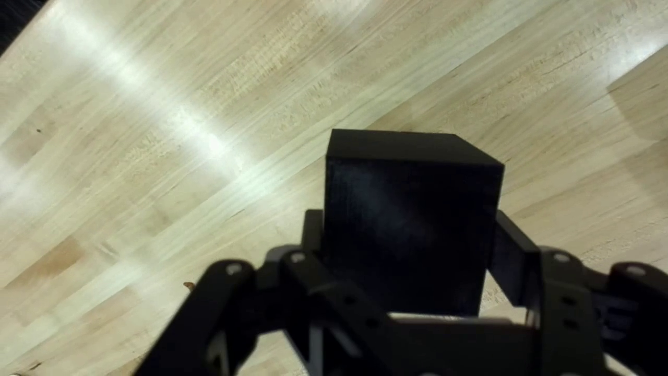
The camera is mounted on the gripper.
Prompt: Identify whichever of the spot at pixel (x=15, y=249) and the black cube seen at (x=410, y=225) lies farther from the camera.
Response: The spot at pixel (x=15, y=249).

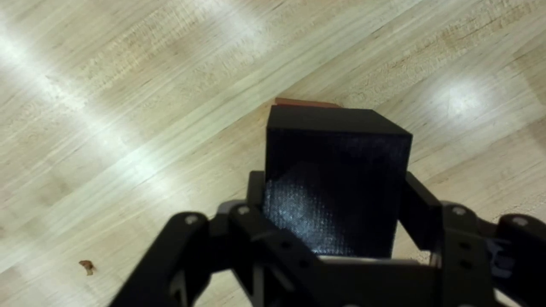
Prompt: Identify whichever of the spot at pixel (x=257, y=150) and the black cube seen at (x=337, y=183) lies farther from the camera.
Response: The spot at pixel (x=257, y=150).

